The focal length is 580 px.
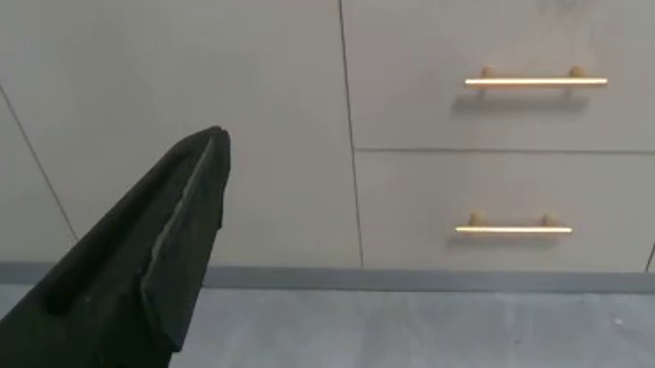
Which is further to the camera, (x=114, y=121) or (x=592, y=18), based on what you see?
(x=114, y=121)

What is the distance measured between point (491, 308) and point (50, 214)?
65.2 cm

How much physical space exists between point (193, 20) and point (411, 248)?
433 millimetres

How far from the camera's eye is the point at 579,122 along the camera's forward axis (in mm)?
649

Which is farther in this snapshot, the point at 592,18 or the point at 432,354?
the point at 432,354

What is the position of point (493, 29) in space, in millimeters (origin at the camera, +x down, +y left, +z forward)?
(-164, -174, 586)

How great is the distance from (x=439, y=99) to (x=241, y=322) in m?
0.445

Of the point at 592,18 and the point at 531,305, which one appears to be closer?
the point at 592,18

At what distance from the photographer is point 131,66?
2.265 feet

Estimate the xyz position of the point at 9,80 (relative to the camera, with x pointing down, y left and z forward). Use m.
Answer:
(-0.124, 0.371, 0.731)

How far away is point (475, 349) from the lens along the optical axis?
79.0cm

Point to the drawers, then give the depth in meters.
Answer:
(546,52), 0.593 meters

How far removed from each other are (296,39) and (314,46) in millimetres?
20

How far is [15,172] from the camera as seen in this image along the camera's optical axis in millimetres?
842

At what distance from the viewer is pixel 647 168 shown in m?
0.680

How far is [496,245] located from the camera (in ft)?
2.691

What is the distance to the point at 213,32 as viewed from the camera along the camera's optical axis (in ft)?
2.112

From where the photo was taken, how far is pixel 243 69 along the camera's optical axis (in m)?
0.671
